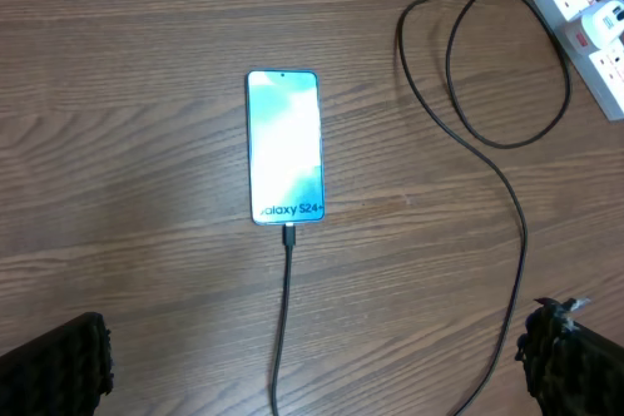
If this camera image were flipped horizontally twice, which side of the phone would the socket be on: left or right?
right
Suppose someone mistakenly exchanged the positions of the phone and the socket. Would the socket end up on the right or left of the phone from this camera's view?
left
